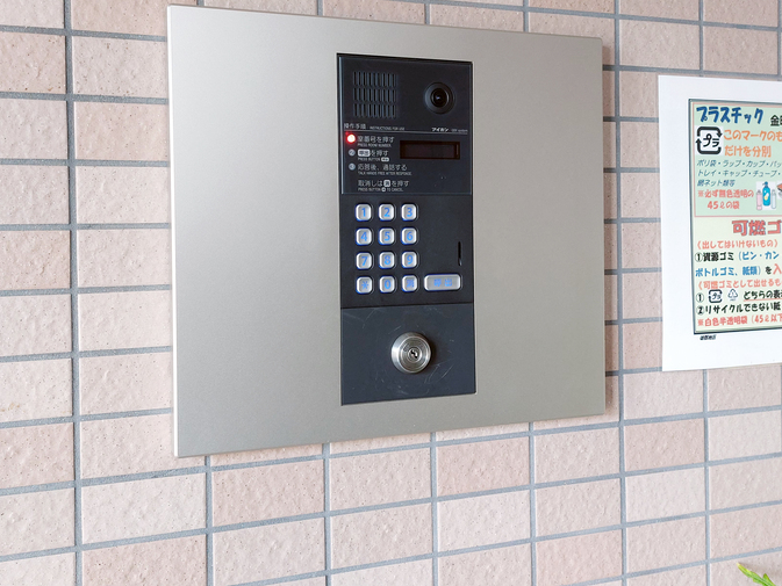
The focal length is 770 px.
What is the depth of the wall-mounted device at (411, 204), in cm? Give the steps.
Edges: (369, 20), (369, 439)
Actual span ~ 37.0 cm
Span in pixels = 439 - 20 = 419 px
Distance from the camera = focal length * actual span / span in pixels = 770 * 37.0 / 419 = 68.0 cm
